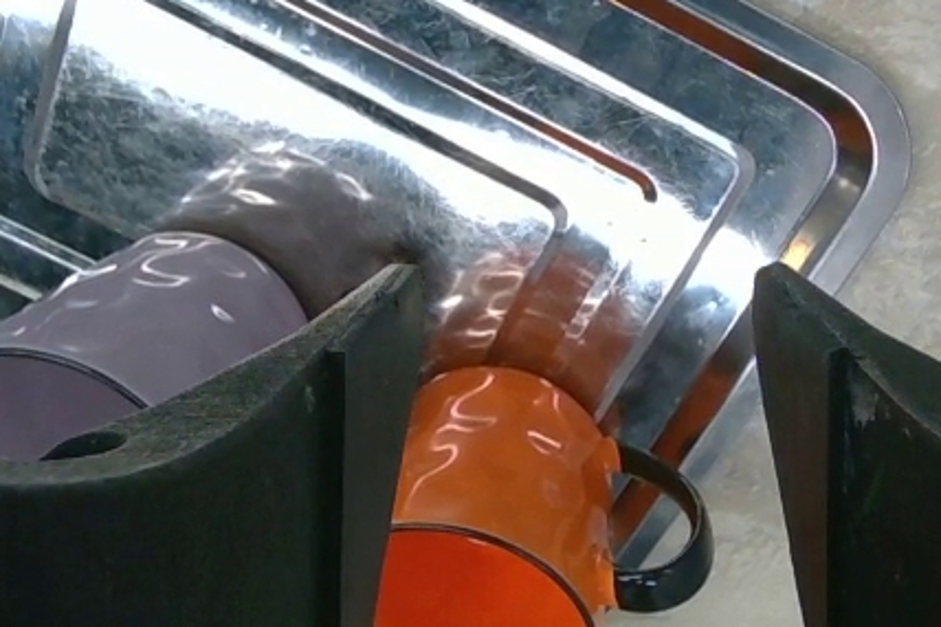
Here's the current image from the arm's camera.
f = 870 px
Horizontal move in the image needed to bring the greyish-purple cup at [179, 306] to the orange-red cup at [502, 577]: right.
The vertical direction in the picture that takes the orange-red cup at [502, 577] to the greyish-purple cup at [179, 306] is up.
